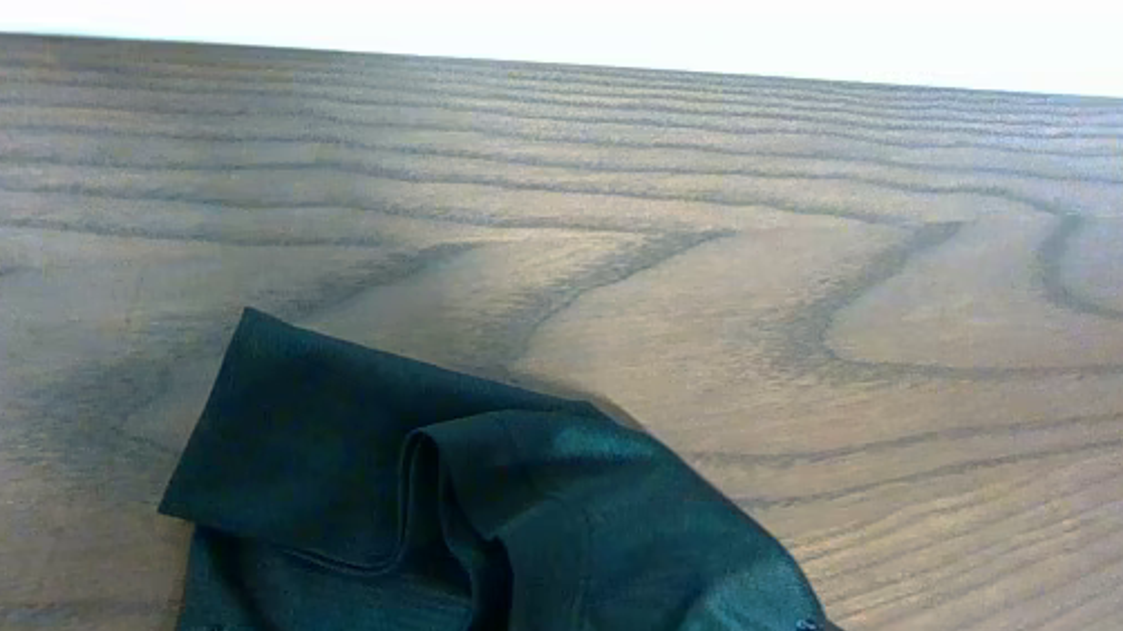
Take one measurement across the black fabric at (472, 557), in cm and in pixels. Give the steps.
True size ≈ 13.8 cm
Endpoints: (193, 557), (788, 557)
Apparent size = 788 - 193 = 595 px
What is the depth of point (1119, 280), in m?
0.304
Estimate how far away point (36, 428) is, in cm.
15.1
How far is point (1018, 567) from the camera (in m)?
0.233
